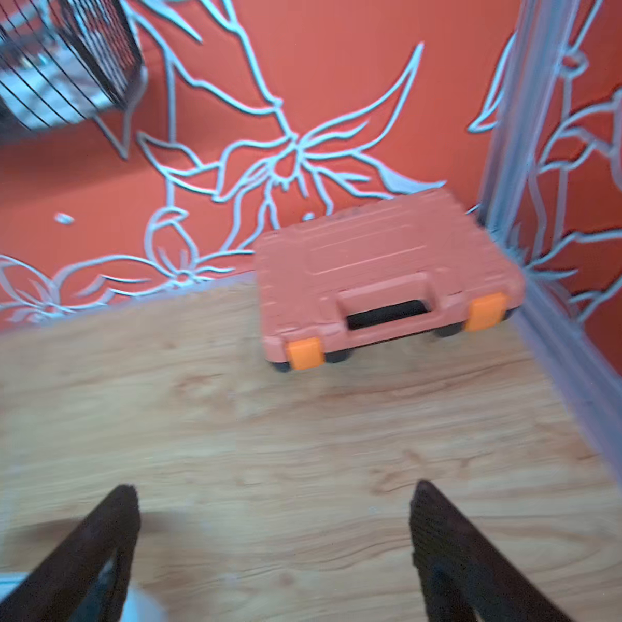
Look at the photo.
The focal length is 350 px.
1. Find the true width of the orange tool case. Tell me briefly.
About 10.4 in, judging by the image.
